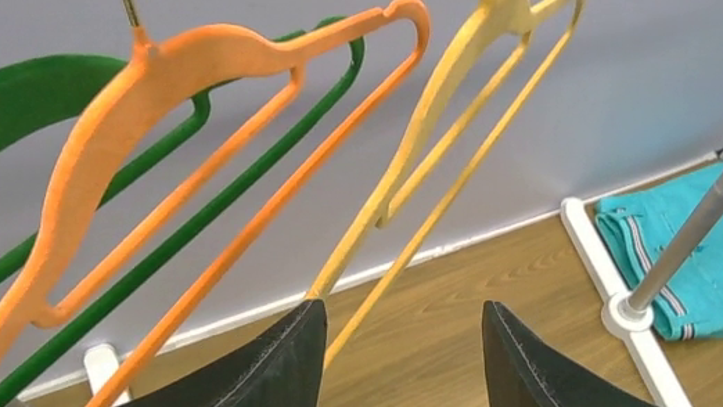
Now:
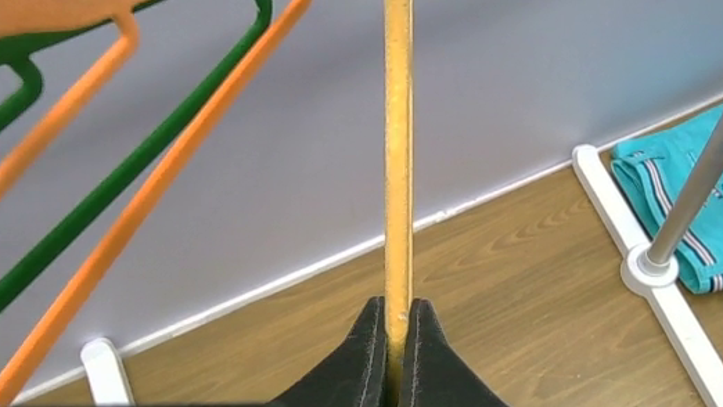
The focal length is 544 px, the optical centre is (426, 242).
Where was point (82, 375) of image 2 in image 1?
[83, 379]
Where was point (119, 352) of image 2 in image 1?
[121, 359]
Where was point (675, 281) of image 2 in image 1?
[649, 327]
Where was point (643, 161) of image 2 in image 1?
[625, 217]
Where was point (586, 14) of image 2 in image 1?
[592, 85]
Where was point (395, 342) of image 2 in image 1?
moved
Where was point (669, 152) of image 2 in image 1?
[646, 211]
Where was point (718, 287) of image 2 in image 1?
[687, 335]
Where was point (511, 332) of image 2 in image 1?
hidden
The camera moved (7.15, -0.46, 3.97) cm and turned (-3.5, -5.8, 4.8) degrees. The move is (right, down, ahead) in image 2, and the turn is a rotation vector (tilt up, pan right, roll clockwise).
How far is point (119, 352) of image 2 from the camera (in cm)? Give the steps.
In image 1: (121, 359)
Lens distortion: small
Without the rotation = (121, 359) rotated by (3.5, 5.8, -4.8) degrees = (201, 341)
Parallax in x = 201 - 119 = 82 px
Pixels from centre = 201 - 426 = -225 px
Depth = (focal length * move right - pixels from centre * move ahead) / parallax = (544 * 7.15 - (-225) * 3.97) / 82 = (3889.6 - (-893.25)) / 82 = 4782.85 / 82 = 58.3 cm
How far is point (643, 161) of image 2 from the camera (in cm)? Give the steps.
In image 1: (625, 217)
Lens distortion: small
Without the rotation = (625, 217) rotated by (3.5, 5.8, -4.8) degrees = (687, 162)
Parallax in x = 687 - 643 = 44 px
Pixels from centre = 687 - 426 = 261 px
Depth = (focal length * move right - pixels from centre * move ahead) / parallax = (544 * 7.15 - 261 * 3.97) / 44 = (3889.6 - 1036.17) / 44 = 2853.43 / 44 = 64.9 cm
